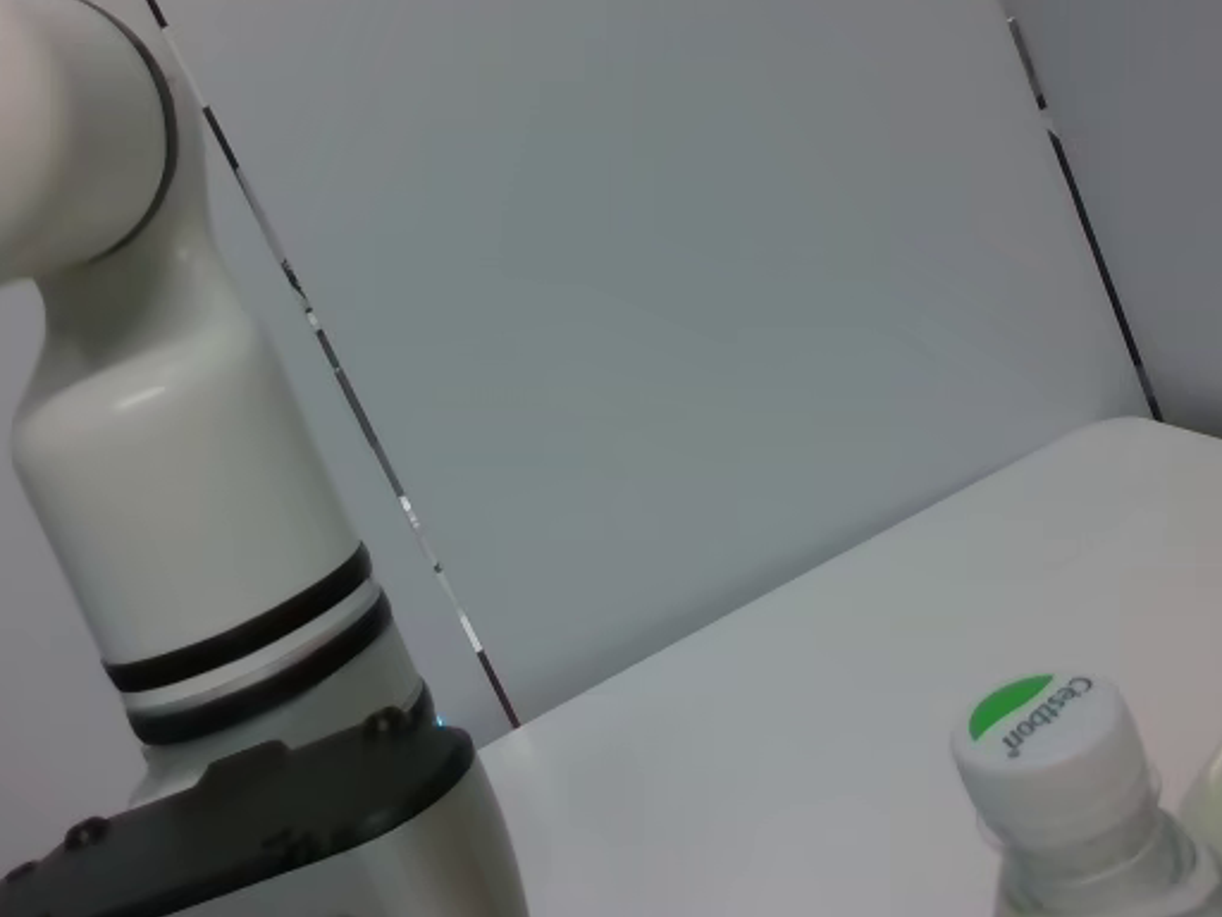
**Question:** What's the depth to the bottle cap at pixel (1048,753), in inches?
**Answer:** 9.9in.

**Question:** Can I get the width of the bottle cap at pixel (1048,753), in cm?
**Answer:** 3.1cm.

